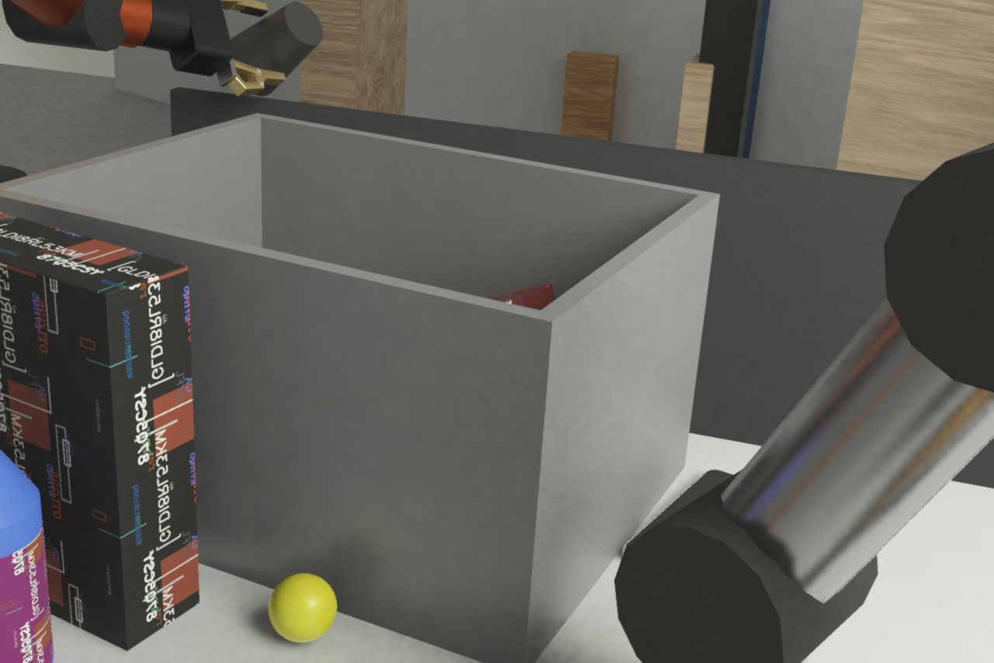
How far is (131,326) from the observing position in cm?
66.1

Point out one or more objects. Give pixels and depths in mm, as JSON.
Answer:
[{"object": "cup", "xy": [279, 40], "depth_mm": 1306}]

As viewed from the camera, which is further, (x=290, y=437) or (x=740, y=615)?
(x=290, y=437)

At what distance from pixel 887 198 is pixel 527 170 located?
0.49 meters

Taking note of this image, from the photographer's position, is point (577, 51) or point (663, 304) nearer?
point (663, 304)

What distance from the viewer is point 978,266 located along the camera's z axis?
0.45 metres

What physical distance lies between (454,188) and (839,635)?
434 millimetres

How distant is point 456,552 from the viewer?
2.343 feet

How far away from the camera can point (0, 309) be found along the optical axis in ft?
2.25

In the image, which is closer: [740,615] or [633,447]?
[740,615]

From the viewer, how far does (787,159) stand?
3.64 metres

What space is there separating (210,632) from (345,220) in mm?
395

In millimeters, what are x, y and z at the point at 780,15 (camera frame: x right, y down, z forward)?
(800, -895, 3541)

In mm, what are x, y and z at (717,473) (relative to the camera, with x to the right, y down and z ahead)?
(168, 108, 950)

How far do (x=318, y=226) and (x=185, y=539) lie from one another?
36.8 centimetres

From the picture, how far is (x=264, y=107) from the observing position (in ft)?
4.69

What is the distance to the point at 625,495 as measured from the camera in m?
0.84

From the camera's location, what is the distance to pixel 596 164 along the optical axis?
1337 mm
